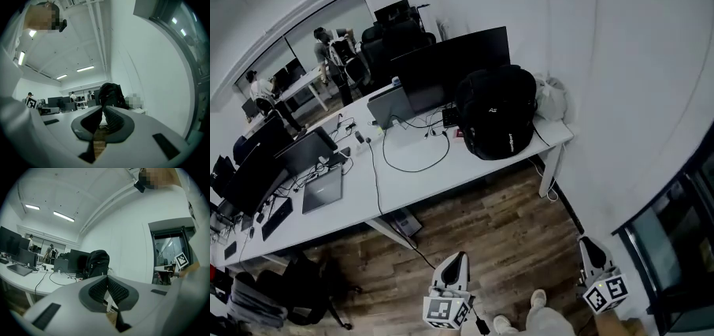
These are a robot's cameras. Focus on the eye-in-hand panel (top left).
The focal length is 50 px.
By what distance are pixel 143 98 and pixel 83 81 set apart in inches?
157.92

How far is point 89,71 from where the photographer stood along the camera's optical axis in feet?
12.811

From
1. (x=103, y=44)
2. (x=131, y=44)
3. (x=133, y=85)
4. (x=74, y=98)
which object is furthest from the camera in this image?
(x=74, y=98)

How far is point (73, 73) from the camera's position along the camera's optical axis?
3909 millimetres

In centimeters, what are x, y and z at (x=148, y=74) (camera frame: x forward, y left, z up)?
(43.9, -47.5, 9.2)

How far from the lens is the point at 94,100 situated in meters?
1.118

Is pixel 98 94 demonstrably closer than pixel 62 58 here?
Yes

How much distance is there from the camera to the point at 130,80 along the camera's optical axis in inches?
36.24

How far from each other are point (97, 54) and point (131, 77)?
255.9 cm

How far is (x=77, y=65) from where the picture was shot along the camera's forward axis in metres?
3.176

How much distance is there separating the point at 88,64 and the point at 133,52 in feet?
10.836

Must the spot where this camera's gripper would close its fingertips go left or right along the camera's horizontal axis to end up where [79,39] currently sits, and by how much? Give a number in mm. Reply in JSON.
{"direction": "left", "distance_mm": 1068}

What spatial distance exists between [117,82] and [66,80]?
181.60 inches

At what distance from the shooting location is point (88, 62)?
123.91 inches

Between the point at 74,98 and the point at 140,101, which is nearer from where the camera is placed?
the point at 140,101

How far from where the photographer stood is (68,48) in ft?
5.711

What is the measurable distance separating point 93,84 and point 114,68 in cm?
228.2

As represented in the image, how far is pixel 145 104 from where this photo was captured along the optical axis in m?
0.555

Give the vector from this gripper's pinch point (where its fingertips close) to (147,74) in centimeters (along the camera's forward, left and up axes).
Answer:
(34.3, -48.3, 14.7)

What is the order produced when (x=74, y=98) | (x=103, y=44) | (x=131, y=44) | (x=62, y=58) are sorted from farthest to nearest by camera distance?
(x=74, y=98)
(x=62, y=58)
(x=103, y=44)
(x=131, y=44)

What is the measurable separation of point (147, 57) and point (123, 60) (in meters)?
0.686

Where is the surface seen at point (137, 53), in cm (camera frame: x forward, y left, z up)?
(53.0, -41.7, 38.2)

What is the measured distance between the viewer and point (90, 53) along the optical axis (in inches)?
98.41

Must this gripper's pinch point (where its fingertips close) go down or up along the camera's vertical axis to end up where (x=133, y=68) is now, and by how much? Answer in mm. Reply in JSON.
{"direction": "up", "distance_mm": 298}

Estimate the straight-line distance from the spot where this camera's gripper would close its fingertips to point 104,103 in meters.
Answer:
0.539

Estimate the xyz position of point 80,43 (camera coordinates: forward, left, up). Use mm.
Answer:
(1754, 1093, 1769)
